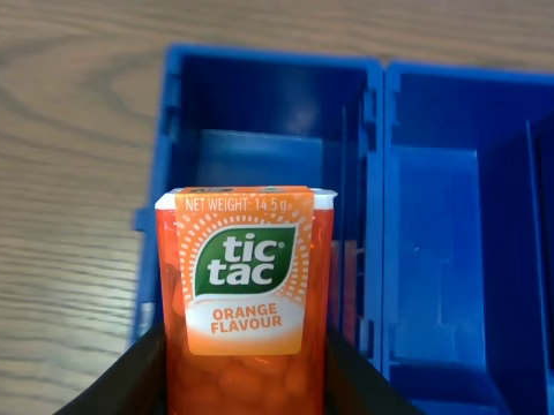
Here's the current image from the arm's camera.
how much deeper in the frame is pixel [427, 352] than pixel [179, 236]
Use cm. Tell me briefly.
Close to 15.4 centimetres.
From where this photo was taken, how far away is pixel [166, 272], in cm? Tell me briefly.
Somewhere near 7.6 centimetres.
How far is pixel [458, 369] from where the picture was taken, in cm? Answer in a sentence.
It's roughly 22.8 centimetres from the lens.
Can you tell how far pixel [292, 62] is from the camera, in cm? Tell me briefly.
17.3 centimetres.
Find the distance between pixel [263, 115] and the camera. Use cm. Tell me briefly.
Somewhere near 22.2 centimetres.
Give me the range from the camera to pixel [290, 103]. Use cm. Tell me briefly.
About 20.8 centimetres from the camera.
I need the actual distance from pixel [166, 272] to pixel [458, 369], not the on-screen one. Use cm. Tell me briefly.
Around 21.4 centimetres.
